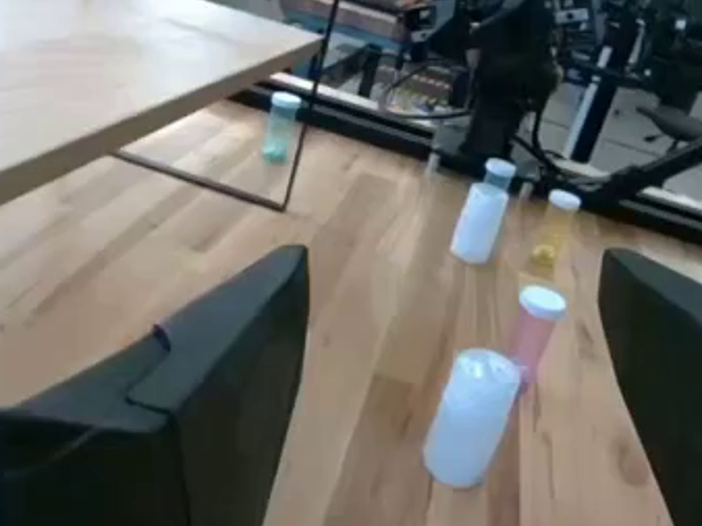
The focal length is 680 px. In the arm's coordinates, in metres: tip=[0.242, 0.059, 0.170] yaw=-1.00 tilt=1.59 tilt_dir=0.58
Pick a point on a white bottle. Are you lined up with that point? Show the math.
White bottle: pixel (470, 418)
Spot straight below the gripper: below the picture
Gap right in the picture ≈ 0.059 m
Gap up in the picture ≈ 0.160 m
Picture right, in the arm's axes = (cos(yaw), sin(yaw)) = (cos(-1.00), sin(-1.00)) = (0.540, -0.841)
Picture up, in the arm's axes = (-sin(yaw), cos(yaw)) = (0.841, 0.540)
Move = gap right × picture right + gap up × picture up = 0.059 × (0.540, -0.841) + 0.160 × (0.841, 0.540) = (0.166, 0.037) m
Target = tip + move = (0.242, 0.059) + (0.166, 0.037) = (0.408, 0.096) m
Length of the move = √(0.166² + 0.037²) = 0.170 m
Lined up (within 0.02 m)? 0.170 ≥ 0.02, so no
